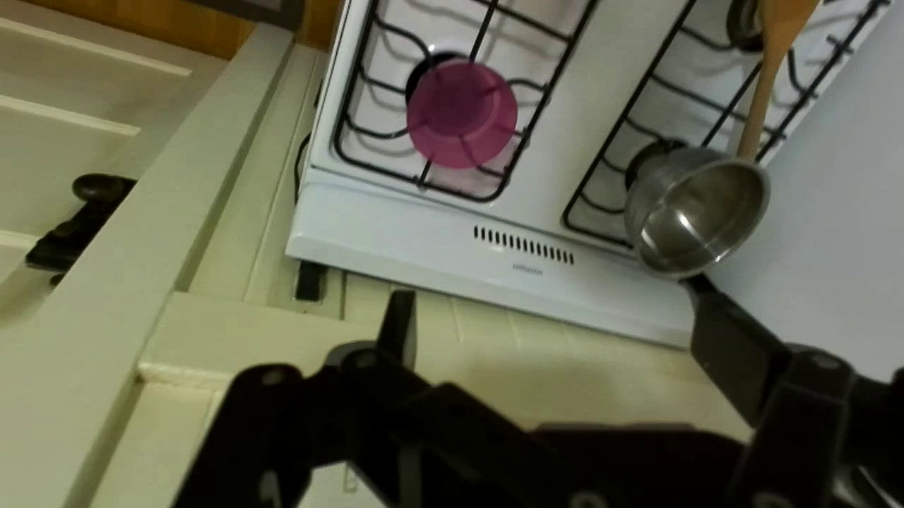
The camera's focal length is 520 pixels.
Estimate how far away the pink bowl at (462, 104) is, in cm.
54.9
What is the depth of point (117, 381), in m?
0.42
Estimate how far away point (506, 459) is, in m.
0.08
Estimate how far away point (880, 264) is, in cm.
60.9
